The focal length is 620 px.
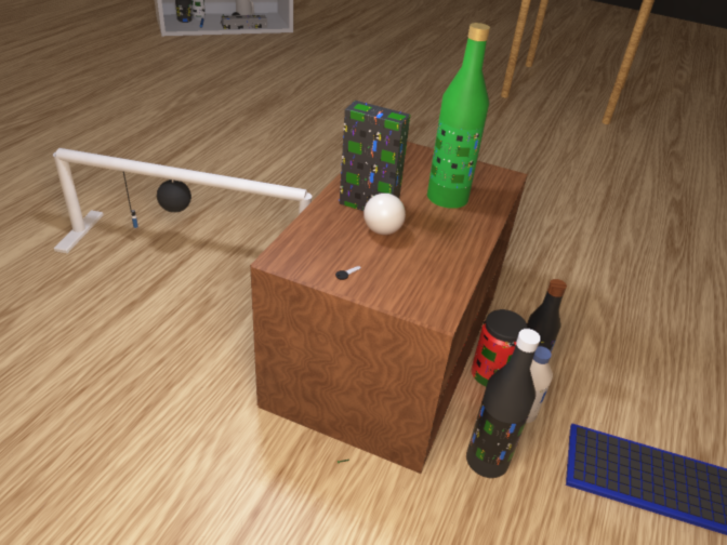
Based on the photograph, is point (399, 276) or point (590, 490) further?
point (590, 490)

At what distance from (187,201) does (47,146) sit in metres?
0.695

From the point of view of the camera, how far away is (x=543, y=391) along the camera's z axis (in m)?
1.091

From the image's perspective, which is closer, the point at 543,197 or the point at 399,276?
the point at 399,276

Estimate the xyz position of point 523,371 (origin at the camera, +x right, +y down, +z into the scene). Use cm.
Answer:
(23.5, 14.6, 91.0)

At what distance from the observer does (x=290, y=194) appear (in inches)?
50.76

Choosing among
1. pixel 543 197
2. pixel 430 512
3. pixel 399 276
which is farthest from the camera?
pixel 543 197

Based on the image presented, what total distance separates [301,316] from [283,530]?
0.329 m

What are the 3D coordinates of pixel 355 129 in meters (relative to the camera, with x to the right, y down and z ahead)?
(-0.012, -0.224, 0.974)

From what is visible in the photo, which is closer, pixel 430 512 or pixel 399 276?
pixel 399 276

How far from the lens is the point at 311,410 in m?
1.066

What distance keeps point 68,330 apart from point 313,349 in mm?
568

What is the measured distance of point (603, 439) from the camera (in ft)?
3.623

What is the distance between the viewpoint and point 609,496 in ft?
3.365

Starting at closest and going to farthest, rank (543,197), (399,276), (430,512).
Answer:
1. (399,276)
2. (430,512)
3. (543,197)

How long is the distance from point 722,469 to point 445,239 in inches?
25.15

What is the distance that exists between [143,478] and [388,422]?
1.318ft

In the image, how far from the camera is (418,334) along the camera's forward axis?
2.829 feet

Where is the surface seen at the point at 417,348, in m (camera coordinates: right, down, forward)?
(0.076, 0.108, 0.879)

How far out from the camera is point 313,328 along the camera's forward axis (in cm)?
94.4

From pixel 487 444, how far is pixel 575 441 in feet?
0.676

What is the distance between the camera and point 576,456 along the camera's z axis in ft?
3.516

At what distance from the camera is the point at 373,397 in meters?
0.979
